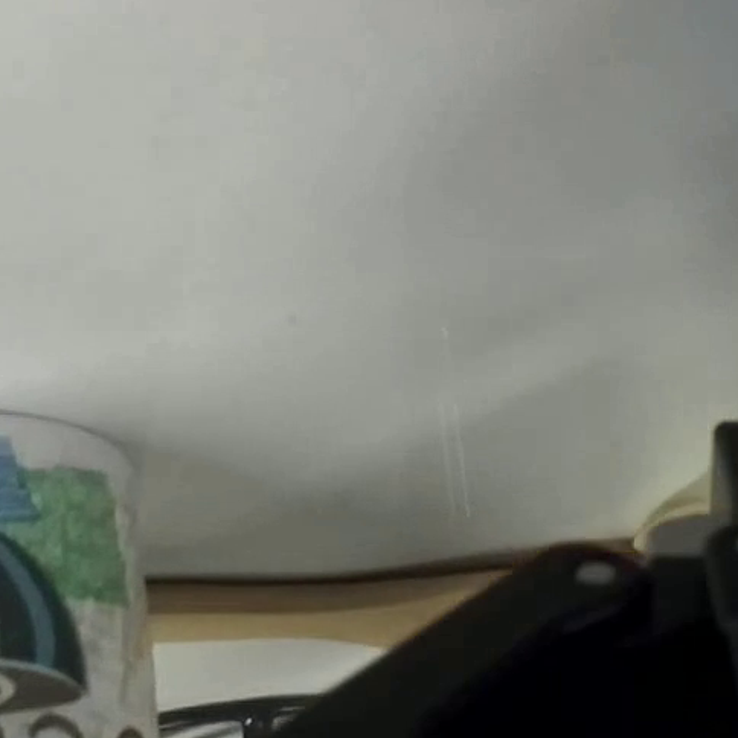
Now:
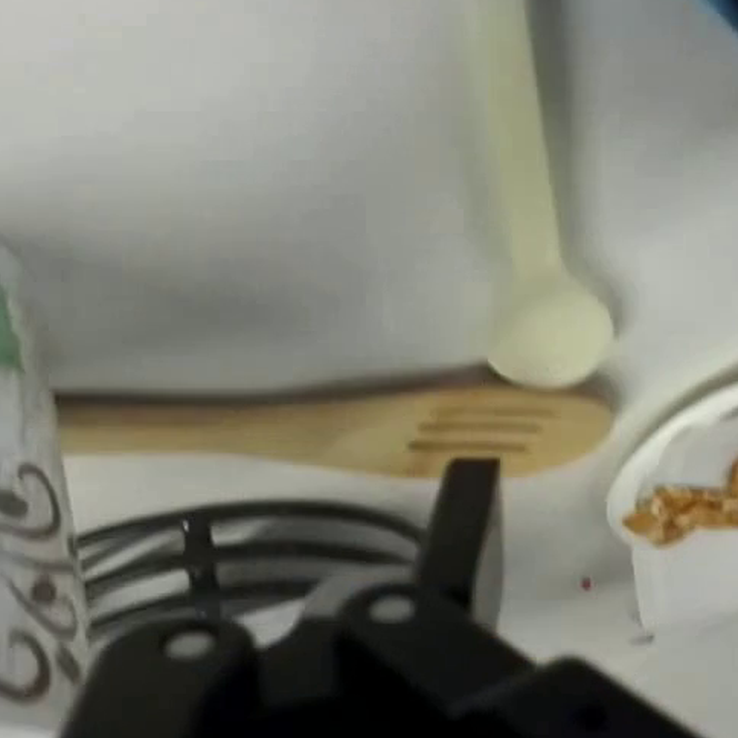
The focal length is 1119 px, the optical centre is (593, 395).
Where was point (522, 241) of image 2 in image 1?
[667, 459]
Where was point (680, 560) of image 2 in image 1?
out of view
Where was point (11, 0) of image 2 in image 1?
[181, 209]
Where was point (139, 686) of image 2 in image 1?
on the gripper
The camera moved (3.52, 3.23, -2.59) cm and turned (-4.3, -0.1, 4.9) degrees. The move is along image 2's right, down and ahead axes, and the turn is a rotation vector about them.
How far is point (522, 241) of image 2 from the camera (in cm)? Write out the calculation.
Same point in image 1: (667, 459)
Lens distortion: small
With the camera's turn undone = (667, 459) rotated by (4.3, 0.1, -4.9) degrees = (670, 368)
Disparity in x = 670 - 522 = 148 px
Pixels from centre = 670 - 593 = 77 px
Depth = (focal length * move right - pixels from centre * move ahead) / disparity = (1119 * 3.52 - 77 * (-2.59)) / 148 = (3938.88 - (-199.43)) / 148 = 4138.31 / 148 = 28.0 cm
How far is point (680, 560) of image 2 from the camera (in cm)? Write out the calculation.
Same point in image 1: out of view, so can't triangulate
Depth ≈ 43.2 cm
